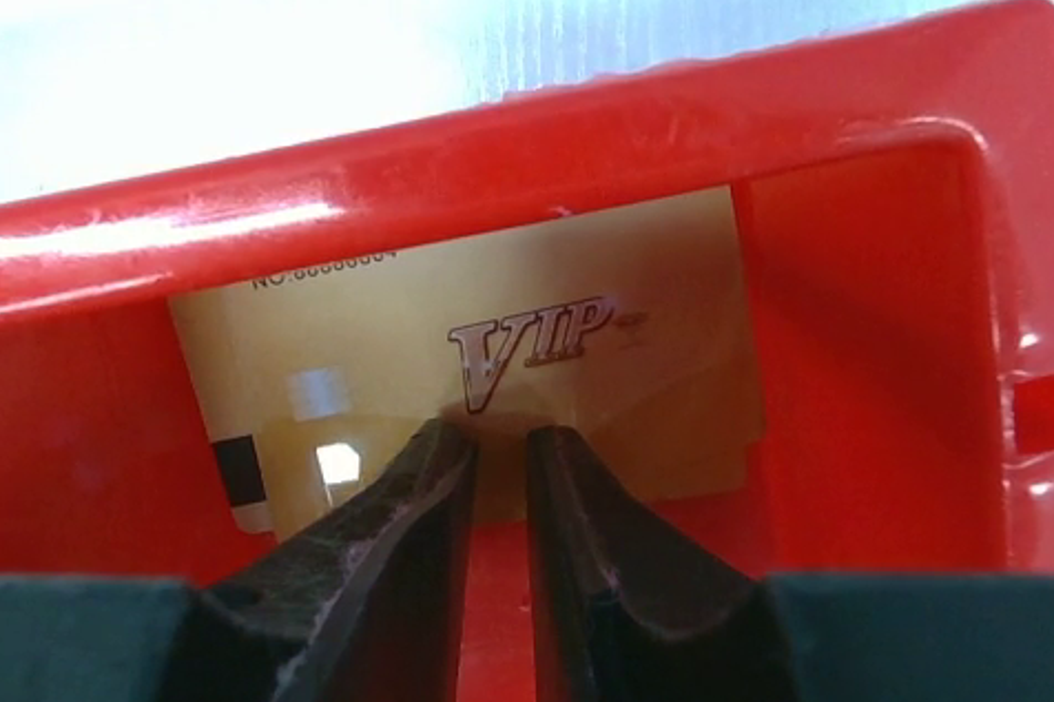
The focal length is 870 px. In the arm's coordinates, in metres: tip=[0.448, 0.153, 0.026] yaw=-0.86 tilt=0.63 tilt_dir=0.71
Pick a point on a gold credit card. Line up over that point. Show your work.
Gold credit card: at (598, 324)
Where the gripper would land: (498, 440)
Gap right in the picture: about 0.017 m
Gap up in the picture: about 0.021 m
Picture right, in the arm's axes = (cos(yaw), sin(yaw)) = (cos(-0.86), sin(-0.86)) = (0.652, -0.758)
Picture up, in the arm's axes = (-sin(yaw), cos(yaw)) = (0.758, 0.652)
Move = gap right * picture right + gap up * picture up = 0.017 * (0.652, -0.758) + 0.021 * (0.758, 0.652) = (0.027, 0.001) m
Goal = tip + move = (0.448, 0.153) + (0.027, 0.001) = (0.475, 0.154) m
Length of the move = sqrt(0.027^2 + 0.001^2) = 0.027 m
Lined up before moving (within 0.02 m)? 0.027 >= 0.02, so no
